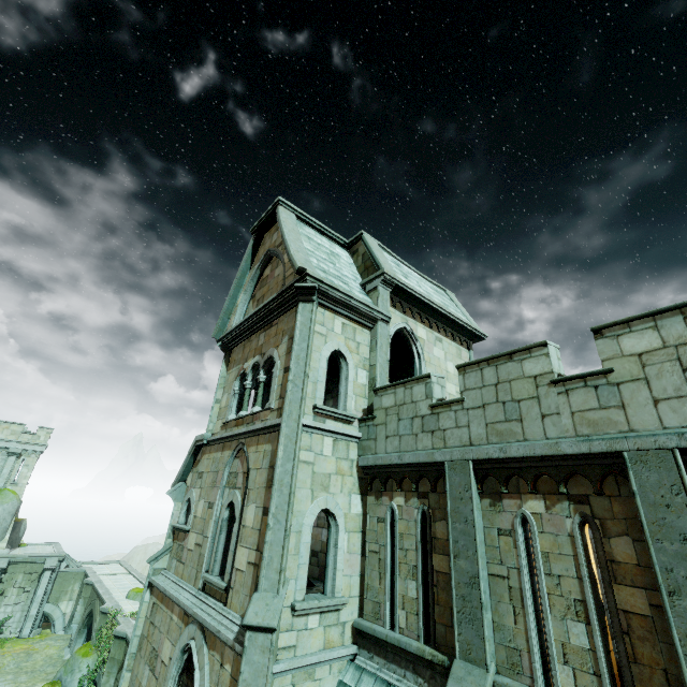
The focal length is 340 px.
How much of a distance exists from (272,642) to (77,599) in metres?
38.5

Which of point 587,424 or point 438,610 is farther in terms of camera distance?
point 438,610

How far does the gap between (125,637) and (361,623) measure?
18.9 metres

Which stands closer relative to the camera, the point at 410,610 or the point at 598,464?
the point at 598,464

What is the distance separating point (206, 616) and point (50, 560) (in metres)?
35.5

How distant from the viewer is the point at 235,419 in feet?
37.2

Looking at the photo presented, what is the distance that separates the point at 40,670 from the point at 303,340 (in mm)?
34701

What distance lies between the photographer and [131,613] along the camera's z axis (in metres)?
21.5

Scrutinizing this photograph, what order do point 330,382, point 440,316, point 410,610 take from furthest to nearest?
1. point 330,382
2. point 440,316
3. point 410,610

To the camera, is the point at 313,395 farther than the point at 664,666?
Yes

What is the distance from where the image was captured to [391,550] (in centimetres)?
820

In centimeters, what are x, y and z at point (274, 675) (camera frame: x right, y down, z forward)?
(-136, 654, 676)

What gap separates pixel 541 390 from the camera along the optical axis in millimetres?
6531

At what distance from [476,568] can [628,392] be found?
408 centimetres

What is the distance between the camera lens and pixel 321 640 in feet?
24.9

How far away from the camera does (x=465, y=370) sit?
7.96m

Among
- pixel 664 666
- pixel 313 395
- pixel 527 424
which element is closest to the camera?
pixel 664 666

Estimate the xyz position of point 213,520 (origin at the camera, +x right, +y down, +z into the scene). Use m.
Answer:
(-3.89, 5.27, 10.25)

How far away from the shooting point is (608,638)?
5.07m

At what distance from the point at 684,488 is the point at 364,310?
27.0 feet

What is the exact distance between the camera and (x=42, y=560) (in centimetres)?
3120

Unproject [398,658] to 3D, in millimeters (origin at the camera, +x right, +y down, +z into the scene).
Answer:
(1149, 6549, 7141)

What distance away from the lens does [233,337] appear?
536 inches
